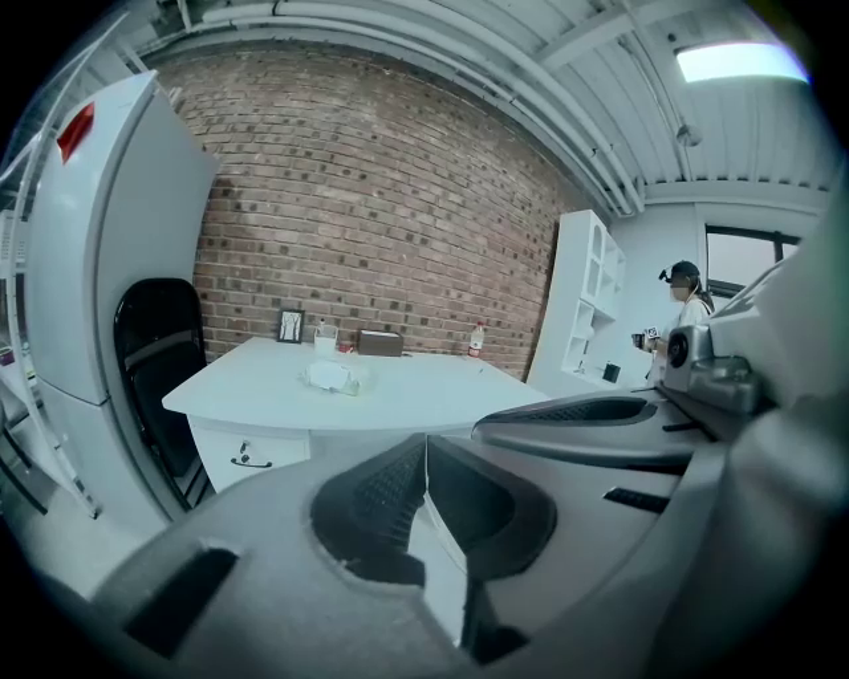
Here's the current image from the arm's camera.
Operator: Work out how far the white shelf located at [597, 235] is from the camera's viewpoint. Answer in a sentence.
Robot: From the lens, the white shelf located at [597, 235] is about 109.4 centimeters away.
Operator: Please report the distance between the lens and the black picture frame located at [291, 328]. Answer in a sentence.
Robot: The black picture frame located at [291, 328] lies at roughly 78.6 centimeters from the camera.
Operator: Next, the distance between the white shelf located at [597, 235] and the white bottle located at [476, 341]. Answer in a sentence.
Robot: The Euclidean distance from the white shelf located at [597, 235] to the white bottle located at [476, 341] measures 124.7 centimeters.
